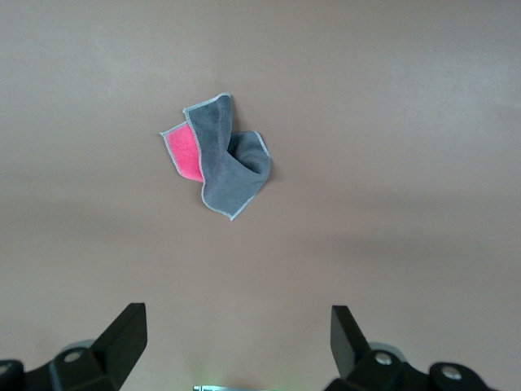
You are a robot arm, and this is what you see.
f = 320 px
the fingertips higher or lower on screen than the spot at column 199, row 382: higher
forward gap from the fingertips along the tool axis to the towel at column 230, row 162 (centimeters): 38
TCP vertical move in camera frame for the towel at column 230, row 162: up
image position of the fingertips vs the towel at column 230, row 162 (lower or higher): lower
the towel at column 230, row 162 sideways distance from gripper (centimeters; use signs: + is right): -4
